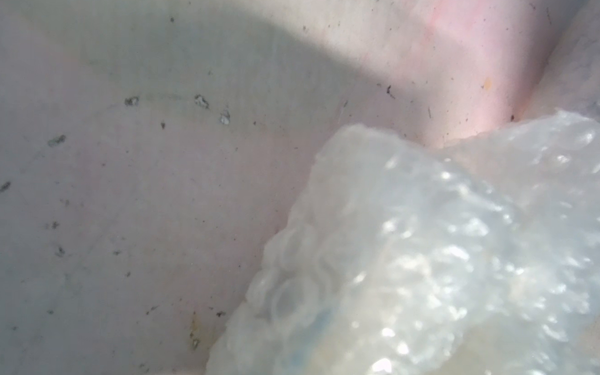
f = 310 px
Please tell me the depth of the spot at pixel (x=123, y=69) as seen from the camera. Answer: about 8.4 cm
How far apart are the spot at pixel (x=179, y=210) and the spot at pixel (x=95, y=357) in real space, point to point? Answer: about 5.0 cm
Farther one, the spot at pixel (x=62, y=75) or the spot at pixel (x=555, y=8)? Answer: the spot at pixel (x=555, y=8)
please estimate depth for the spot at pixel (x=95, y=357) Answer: about 8.4 cm
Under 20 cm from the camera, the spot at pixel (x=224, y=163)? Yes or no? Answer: yes
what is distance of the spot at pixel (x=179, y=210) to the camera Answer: about 9.6 cm
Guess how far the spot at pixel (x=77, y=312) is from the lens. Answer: about 8.1 cm
